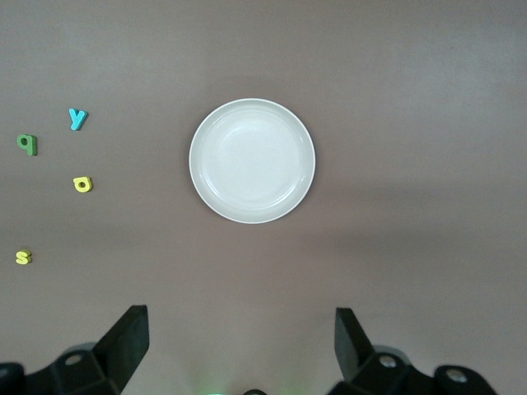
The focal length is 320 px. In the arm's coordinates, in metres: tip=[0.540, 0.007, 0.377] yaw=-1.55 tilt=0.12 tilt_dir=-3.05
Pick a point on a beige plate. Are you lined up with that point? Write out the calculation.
Beige plate: pixel (252, 160)
Spot straight below the gripper: (254, 182)
Gap right in the image ≈ -0.004 m
Gap up in the image ≈ 0.036 m
Image right, in the arm's axes = (cos(yaw), sin(yaw)) = (cos(-1.55), sin(-1.55)) = (0.021, -1.000)
Image up, in the arm's axes = (-sin(yaw), cos(yaw)) = (1.000, 0.021)
Move = gap right × image right + gap up × image up = -0.004 × (0.021, -1.000) + 0.036 × (1.000, 0.021) = (0.036, 0.005) m
Goal = tip + move = (0.540, 0.007) + (0.036, 0.005) = (0.576, 0.012) m
Distance to move = √(0.036² + 0.005²) = 0.036 m
Lined up (within 0.02 m)? 0.036 ≥ 0.02, so no
